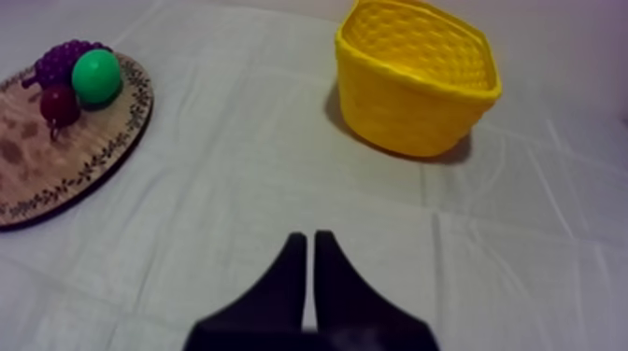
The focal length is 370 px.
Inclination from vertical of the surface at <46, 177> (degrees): 82°
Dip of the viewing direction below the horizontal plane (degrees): 48°
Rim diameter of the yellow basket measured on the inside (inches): 8 inches
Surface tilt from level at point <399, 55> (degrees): 66°
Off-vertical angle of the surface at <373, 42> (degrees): 16°
